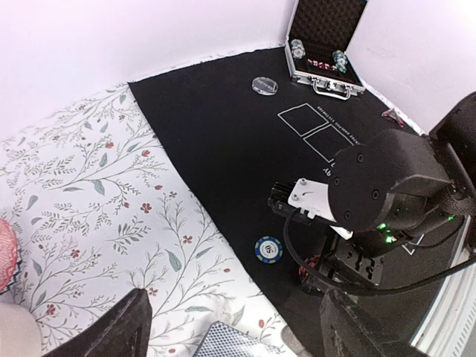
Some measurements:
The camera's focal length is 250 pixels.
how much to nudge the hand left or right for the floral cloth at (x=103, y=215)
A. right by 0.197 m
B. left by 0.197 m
B.
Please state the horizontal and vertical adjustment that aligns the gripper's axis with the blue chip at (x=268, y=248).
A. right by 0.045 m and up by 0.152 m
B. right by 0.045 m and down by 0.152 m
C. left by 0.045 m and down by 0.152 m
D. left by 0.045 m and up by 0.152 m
B.
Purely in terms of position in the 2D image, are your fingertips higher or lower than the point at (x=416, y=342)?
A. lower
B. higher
B.
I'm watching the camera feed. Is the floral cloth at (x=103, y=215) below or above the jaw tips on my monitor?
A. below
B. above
B.
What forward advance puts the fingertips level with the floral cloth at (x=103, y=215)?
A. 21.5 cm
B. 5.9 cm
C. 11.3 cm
A.
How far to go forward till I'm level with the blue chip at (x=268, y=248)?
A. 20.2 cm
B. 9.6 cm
A.
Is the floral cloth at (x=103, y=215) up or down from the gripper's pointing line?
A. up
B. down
B.
